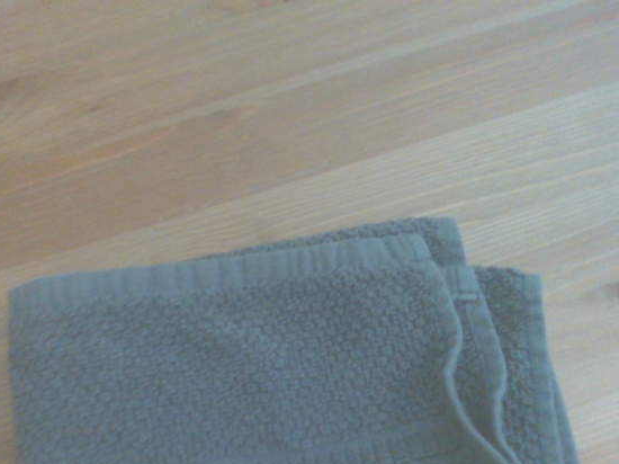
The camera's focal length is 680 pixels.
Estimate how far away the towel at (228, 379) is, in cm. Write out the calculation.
Real size ≈ 22.9 cm
Edges: (13, 380), (554, 378)
Size in the image = √((554 − 13)² + (380 − 378)²) = 541 px
Distance = focal length × real size ÷ size in the image = 680 × 22.9 ÷ 541 = 28.8 cm
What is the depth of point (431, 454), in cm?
28.3
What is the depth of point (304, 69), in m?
0.339
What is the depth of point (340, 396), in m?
0.284
